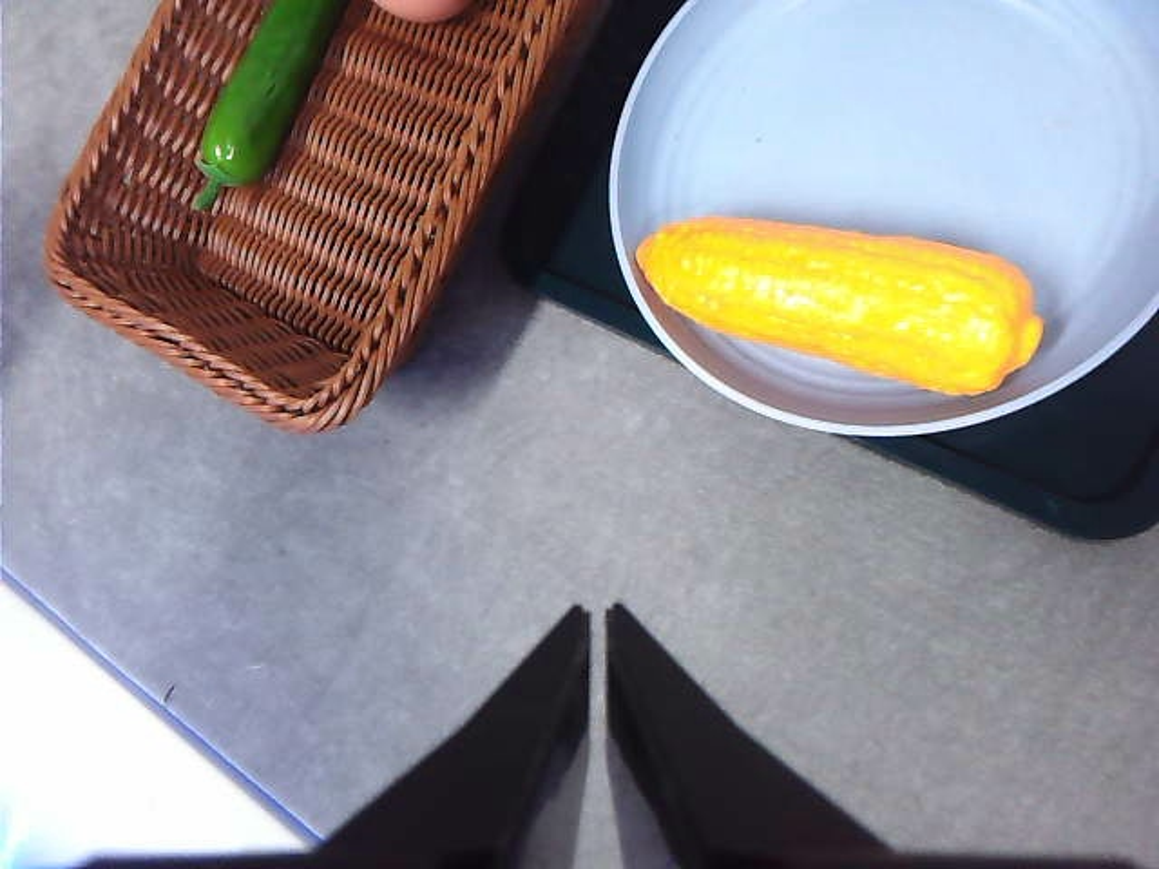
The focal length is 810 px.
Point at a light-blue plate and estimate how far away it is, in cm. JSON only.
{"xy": [759, 107], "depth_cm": 33.1}
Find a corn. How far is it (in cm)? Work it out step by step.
Pixel: (842, 305)
Opposite edges: (636, 254), (1040, 339)
Size in the image = sqrt((1040 - 636)^2 + (339 - 254)^2) = 413 px
Real size: about 14.1 cm
Depth = focal length * real size / size in the image = 810 * 14.1 / 413 = 27.7 cm
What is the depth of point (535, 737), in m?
0.081
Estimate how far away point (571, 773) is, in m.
0.095
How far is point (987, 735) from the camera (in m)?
0.273
